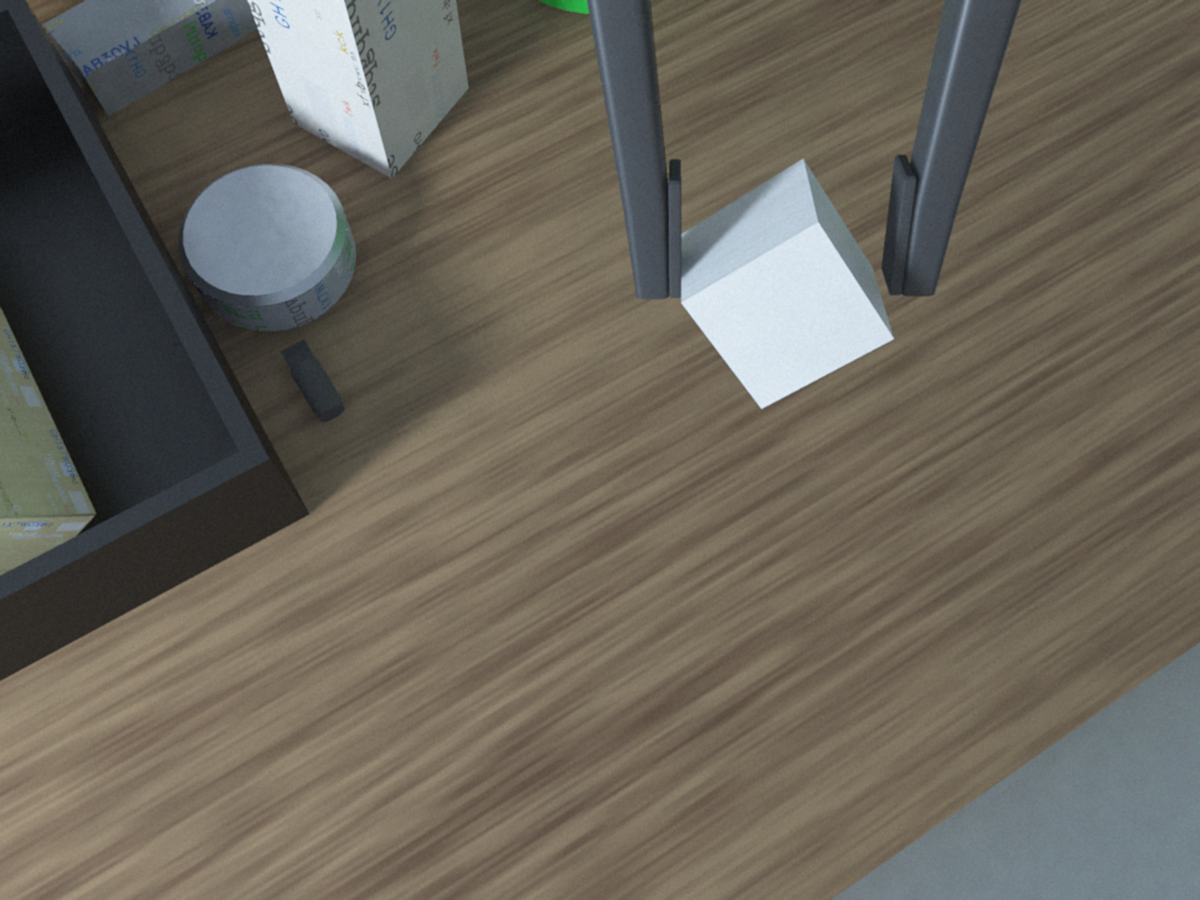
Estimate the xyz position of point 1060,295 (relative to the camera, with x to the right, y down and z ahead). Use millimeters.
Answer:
(246, -83, 594)

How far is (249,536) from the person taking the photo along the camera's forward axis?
0.527m

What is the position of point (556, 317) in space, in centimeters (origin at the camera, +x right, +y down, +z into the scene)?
(-2.3, -7.0, 58.5)

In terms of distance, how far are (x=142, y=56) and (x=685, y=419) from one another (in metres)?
0.361

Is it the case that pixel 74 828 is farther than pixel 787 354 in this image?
Yes

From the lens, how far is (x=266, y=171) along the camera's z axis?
0.575 meters

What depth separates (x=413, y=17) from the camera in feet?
1.801

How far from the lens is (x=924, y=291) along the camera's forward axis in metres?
0.213

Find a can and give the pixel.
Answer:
[268, 247]

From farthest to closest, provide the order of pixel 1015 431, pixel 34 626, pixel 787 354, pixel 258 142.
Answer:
pixel 258 142, pixel 1015 431, pixel 34 626, pixel 787 354

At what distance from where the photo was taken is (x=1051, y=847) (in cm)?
31.1

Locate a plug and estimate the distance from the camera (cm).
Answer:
(313,382), 55.5 cm

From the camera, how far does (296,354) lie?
56.4 cm

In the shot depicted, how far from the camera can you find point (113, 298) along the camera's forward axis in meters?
0.582

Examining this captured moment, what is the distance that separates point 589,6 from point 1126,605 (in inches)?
17.87

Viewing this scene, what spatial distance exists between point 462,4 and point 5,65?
25.2cm

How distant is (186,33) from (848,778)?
1.728 feet

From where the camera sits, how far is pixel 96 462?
54.8 centimetres

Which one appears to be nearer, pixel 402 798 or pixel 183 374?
pixel 402 798
